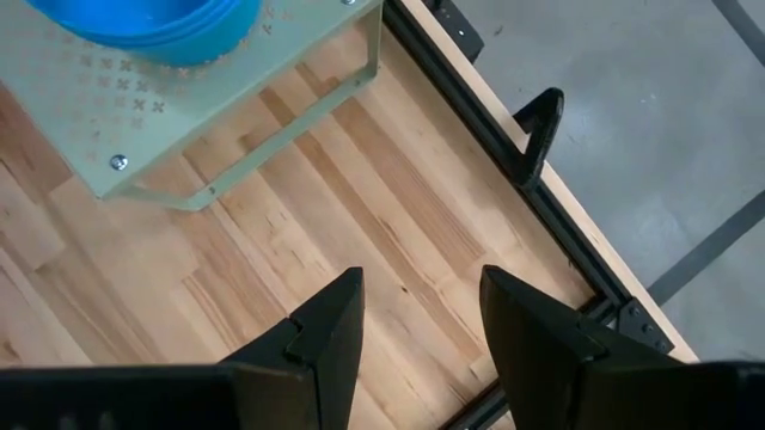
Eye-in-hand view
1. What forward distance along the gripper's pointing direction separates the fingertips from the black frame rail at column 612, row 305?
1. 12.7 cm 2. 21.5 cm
2.
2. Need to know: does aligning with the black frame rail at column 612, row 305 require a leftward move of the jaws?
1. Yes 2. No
2.
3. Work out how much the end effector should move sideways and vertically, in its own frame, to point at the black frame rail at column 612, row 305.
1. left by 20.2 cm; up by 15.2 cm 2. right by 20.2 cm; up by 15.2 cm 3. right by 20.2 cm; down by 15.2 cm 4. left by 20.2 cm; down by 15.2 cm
3.
